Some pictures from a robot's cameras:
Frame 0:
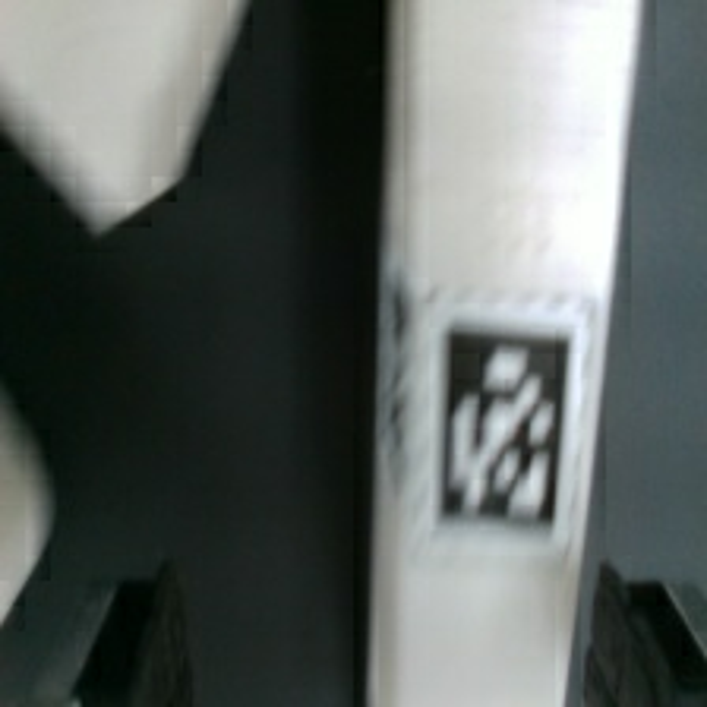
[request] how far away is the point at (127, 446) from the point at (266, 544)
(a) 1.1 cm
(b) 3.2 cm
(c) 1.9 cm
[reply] (b) 3.2 cm
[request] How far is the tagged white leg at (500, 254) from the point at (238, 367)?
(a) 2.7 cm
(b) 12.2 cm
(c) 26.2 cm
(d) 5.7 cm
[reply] (d) 5.7 cm
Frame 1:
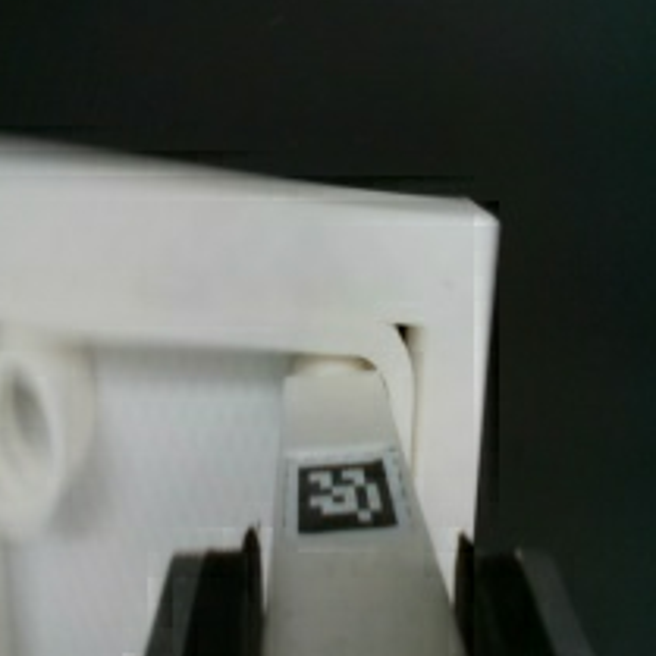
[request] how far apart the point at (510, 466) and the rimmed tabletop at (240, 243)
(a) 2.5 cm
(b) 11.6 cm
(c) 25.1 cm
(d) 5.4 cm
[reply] (b) 11.6 cm
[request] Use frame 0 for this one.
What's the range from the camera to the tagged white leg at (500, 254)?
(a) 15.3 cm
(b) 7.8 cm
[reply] (b) 7.8 cm
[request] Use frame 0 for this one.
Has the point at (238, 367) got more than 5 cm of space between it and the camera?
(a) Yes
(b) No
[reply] (a) Yes
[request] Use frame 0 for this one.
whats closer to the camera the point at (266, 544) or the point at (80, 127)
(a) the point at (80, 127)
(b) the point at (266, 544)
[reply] (a) the point at (80, 127)
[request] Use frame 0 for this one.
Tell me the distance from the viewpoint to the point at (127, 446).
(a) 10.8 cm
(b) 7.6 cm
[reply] (a) 10.8 cm
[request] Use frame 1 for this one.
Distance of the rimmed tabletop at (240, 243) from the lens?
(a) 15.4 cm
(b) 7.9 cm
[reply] (a) 15.4 cm
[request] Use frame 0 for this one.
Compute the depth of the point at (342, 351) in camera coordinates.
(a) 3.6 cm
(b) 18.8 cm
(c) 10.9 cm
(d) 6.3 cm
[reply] (c) 10.9 cm
